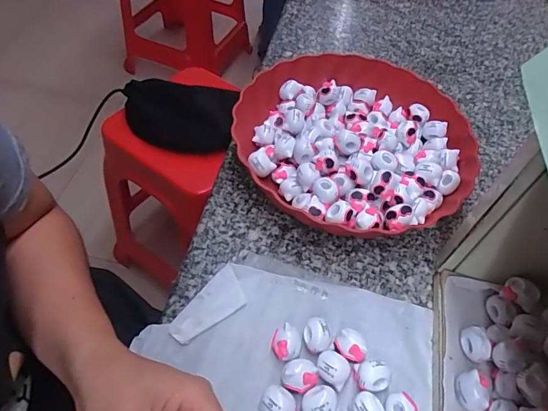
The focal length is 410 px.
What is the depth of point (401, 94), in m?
0.403
